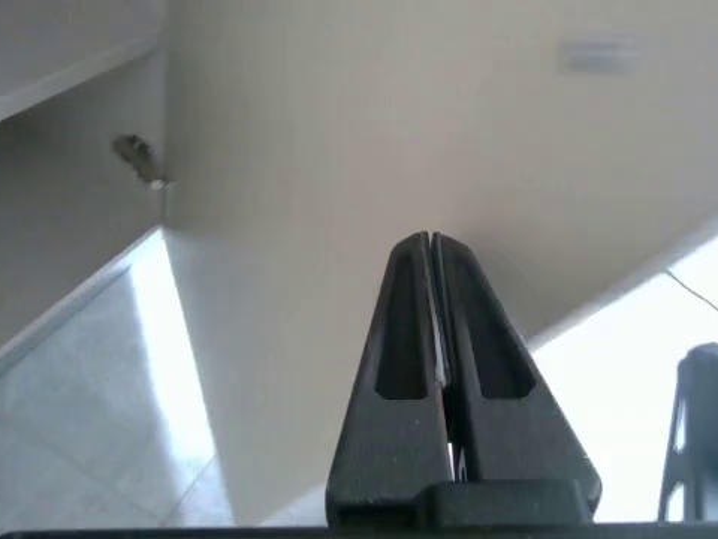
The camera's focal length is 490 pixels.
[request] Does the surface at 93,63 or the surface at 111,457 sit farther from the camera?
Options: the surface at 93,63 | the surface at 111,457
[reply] the surface at 111,457
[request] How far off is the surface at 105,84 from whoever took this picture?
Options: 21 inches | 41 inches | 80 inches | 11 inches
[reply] 21 inches
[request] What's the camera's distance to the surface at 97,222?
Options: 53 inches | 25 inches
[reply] 25 inches
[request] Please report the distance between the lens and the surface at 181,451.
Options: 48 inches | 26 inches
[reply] 26 inches
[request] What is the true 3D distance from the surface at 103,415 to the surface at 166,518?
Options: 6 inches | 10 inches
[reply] 6 inches
